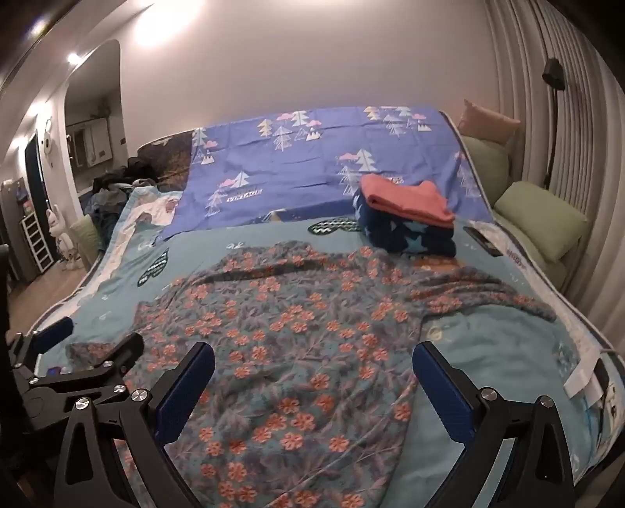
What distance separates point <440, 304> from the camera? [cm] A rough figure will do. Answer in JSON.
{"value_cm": 31}
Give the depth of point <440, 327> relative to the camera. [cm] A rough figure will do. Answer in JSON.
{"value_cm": 29}
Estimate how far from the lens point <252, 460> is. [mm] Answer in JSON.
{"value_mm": 171}
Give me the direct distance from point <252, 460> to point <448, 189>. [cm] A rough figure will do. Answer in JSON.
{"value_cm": 112}
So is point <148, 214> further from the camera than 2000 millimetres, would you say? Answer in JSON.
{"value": false}
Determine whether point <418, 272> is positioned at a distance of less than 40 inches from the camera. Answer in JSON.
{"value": true}
